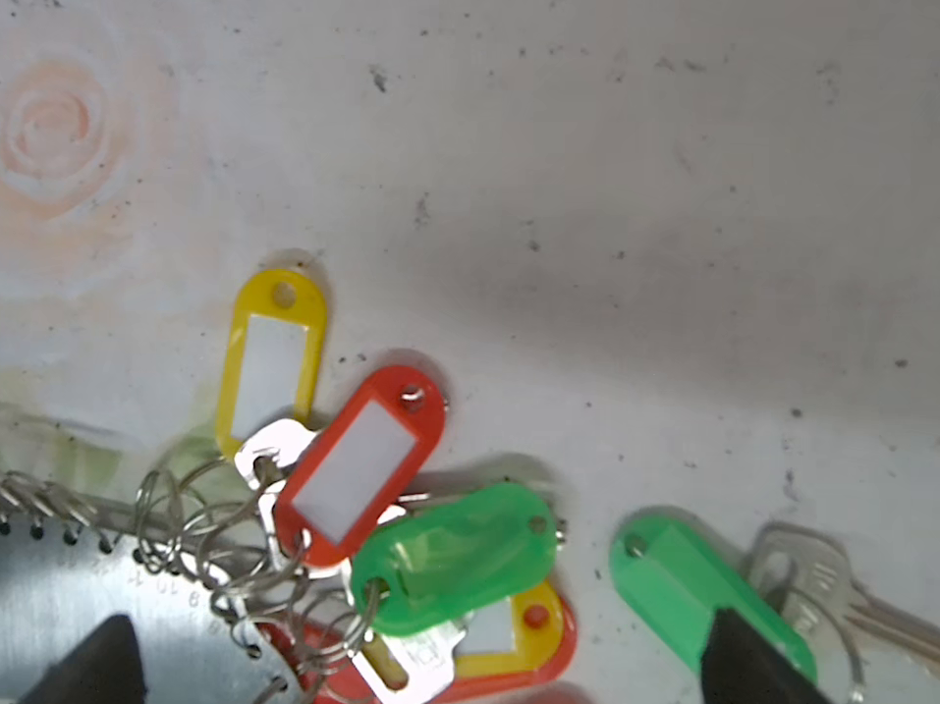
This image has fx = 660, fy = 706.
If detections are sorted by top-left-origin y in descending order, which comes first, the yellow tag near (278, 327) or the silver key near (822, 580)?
the silver key

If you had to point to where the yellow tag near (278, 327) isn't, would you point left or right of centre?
right

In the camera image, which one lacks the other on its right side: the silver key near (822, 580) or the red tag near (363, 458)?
the silver key

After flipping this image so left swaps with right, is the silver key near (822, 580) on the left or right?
left

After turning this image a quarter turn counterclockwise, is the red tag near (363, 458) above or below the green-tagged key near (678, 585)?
below

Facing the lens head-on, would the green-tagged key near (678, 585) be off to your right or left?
left

